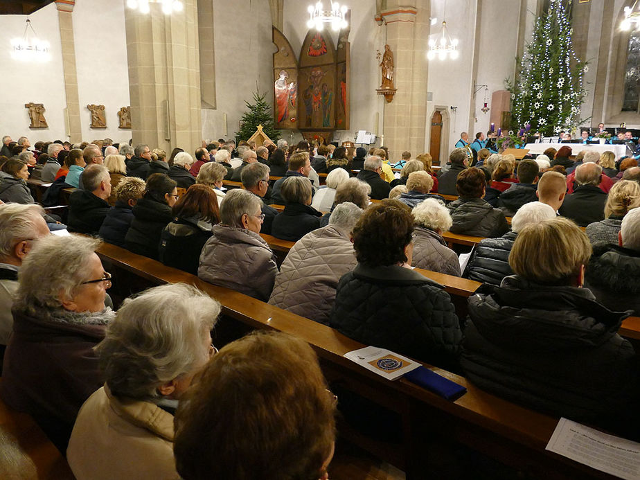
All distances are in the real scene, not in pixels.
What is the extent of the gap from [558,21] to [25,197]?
60.7 ft

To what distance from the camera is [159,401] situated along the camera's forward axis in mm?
1446

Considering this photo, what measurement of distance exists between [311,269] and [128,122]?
14.3 metres

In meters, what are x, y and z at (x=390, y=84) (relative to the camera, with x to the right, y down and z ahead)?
(1.84, -4.03, 13.36)

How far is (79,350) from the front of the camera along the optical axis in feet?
6.17

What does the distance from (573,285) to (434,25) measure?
18.0 m

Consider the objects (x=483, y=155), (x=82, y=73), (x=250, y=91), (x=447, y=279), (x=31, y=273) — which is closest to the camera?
(x=31, y=273)

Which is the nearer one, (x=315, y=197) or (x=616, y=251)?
(x=616, y=251)

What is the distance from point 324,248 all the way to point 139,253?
2.14 metres

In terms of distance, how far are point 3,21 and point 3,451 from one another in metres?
14.9

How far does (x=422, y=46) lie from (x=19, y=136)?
11.0 m

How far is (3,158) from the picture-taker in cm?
815

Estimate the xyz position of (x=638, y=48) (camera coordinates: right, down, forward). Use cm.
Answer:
(1088, -656, 1759)

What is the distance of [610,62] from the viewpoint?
1820 centimetres

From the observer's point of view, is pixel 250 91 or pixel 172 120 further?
pixel 250 91

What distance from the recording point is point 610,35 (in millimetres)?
18047

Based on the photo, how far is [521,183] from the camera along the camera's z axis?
5867mm

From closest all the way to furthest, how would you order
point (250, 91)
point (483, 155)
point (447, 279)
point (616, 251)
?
point (616, 251)
point (447, 279)
point (483, 155)
point (250, 91)

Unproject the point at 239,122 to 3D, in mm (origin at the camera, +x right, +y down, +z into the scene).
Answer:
(-2697, -3912, 17203)

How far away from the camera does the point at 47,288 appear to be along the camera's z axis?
6.22 feet

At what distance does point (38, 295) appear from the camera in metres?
1.88

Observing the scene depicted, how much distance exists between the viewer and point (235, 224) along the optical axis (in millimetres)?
3463

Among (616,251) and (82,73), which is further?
(82,73)
